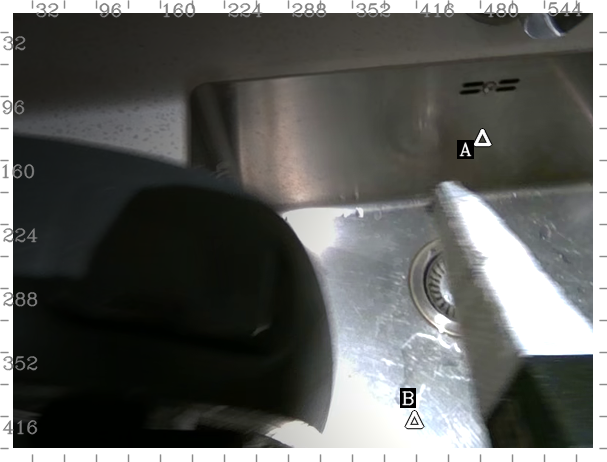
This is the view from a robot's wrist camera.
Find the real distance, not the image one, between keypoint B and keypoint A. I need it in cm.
27.7 centimeters
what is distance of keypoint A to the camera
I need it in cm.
45.3 centimeters
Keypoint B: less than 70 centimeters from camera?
yes
